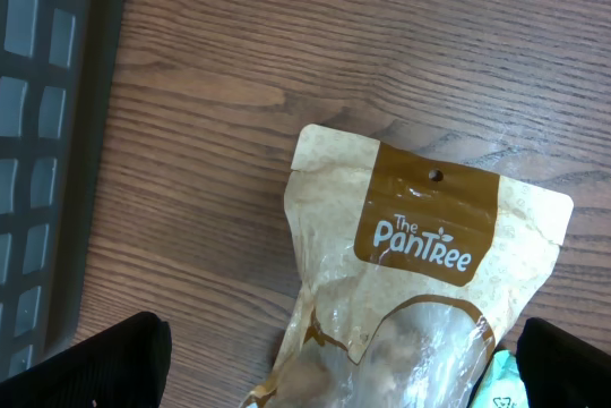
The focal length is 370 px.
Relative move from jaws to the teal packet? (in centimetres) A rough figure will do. Right: 9cm; down: 11cm; forward: 7cm.
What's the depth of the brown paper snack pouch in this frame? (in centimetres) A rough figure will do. 18cm.
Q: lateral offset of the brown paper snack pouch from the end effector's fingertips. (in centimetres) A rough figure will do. Right: 5cm.
